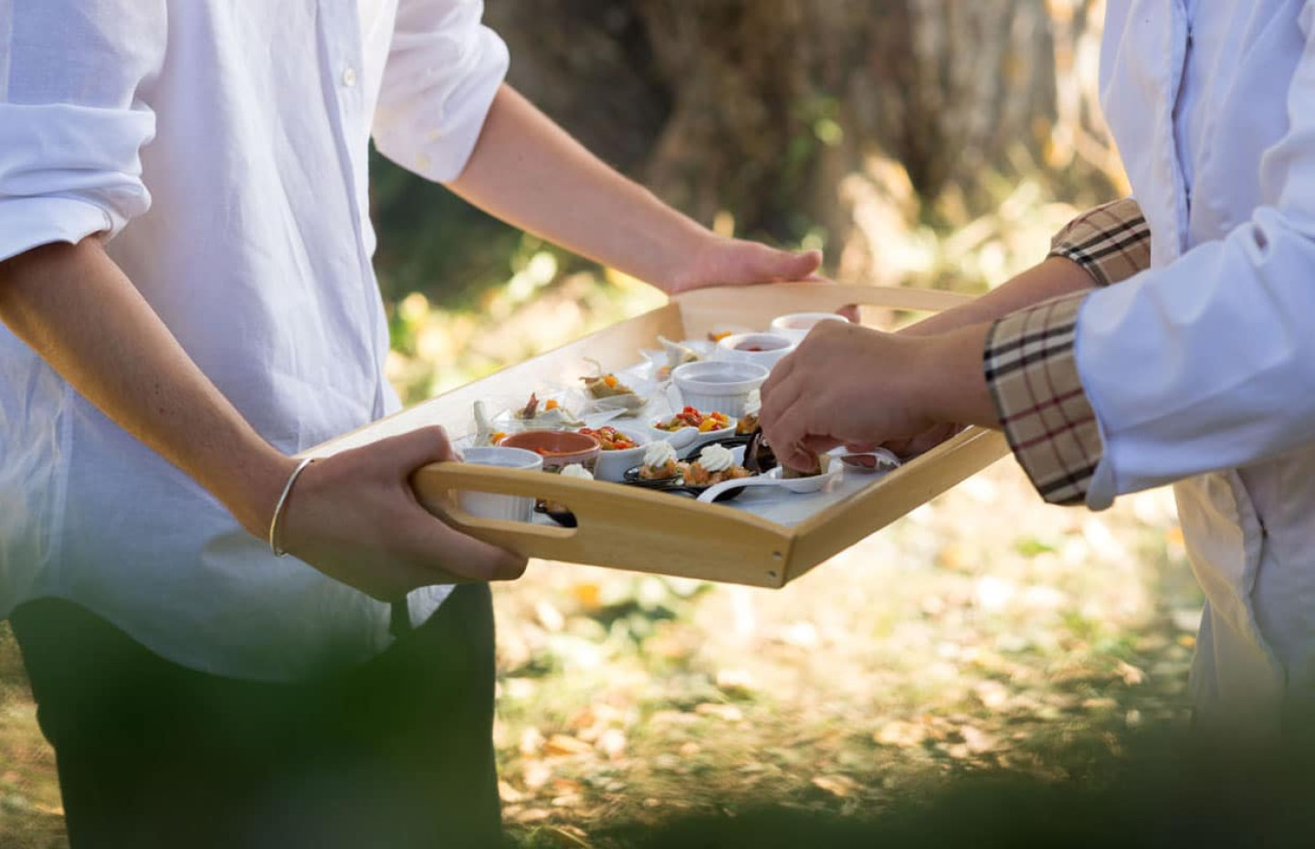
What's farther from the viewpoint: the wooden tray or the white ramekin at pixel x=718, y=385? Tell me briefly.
The white ramekin is further away.
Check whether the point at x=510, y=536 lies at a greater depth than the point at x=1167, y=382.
Yes.
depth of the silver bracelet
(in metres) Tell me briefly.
Depth: 1.50 m.
